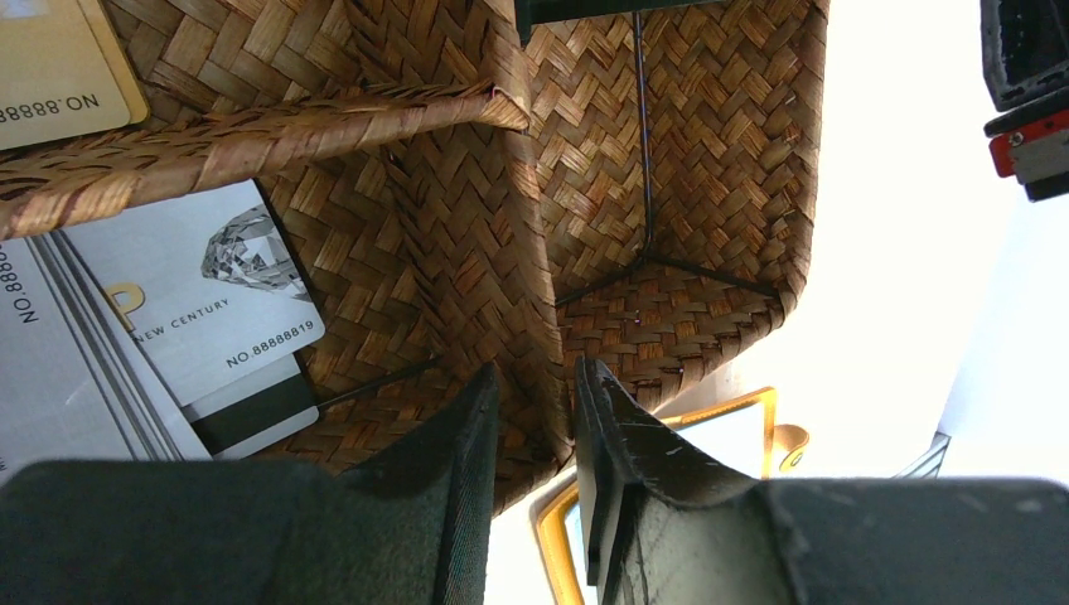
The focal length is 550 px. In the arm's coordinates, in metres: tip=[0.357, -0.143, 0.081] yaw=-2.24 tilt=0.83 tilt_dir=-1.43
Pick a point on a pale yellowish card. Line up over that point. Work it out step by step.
Pale yellowish card: at (116, 59)
Going straight down, the gripper lands at: (534, 367)
Error right in the image ≈ -0.080 m
Error up in the image ≈ 0.079 m
Image right, in the arm's axes = (cos(yaw), sin(yaw)) = (cos(-2.24), sin(-2.24)) = (-0.620, -0.784)
Image up, in the arm's axes = (-sin(yaw), cos(yaw)) = (0.784, -0.620)
Move = error right × image right + error up × image up = -0.080 × (-0.620, -0.784) + 0.079 × (0.784, -0.620) = (0.112, 0.014) m
Target = tip + move = (0.357, -0.143) + (0.112, 0.014) = (0.469, -0.129) m
Length of the move = √(0.112² + 0.014²) = 0.113 m
Lined up before the move (within 0.02 m)? 0.113 ≥ 0.02, so no
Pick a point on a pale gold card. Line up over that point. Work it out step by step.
Pale gold card: at (61, 95)
Going straight down, the gripper lands at: (534, 367)
Error right in the image ≈ -0.091 m
Error up in the image ≈ 0.071 m
Image right, in the arm's axes = (cos(yaw), sin(yaw)) = (cos(-2.24), sin(-2.24)) = (-0.620, -0.784)
Image up, in the arm's axes = (-sin(yaw), cos(yaw)) = (0.784, -0.620)
Move = error right × image right + error up × image up = -0.091 × (-0.620, -0.784) + 0.071 × (0.784, -0.620) = (0.112, 0.027) m
Target = tip + move = (0.357, -0.143) + (0.112, 0.027) = (0.469, -0.116) m
Length of the move = √(0.112² + 0.027²) = 0.115 m
Lined up before the move (within 0.02 m)? 0.115 ≥ 0.02, so no
